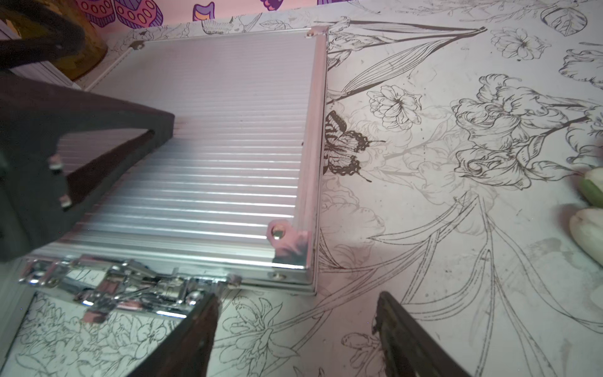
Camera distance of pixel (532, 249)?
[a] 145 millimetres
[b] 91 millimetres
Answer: [a] 145 millimetres
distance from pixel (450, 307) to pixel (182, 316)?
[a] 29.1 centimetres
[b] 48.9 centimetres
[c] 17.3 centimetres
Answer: [c] 17.3 centimetres
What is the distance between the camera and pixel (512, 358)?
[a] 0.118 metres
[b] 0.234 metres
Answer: [a] 0.118 metres
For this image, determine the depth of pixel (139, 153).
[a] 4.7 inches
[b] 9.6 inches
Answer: [a] 4.7 inches
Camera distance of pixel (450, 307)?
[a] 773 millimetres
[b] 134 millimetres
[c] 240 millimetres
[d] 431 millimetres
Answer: [b] 134 millimetres
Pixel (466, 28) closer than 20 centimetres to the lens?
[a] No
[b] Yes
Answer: [a] No
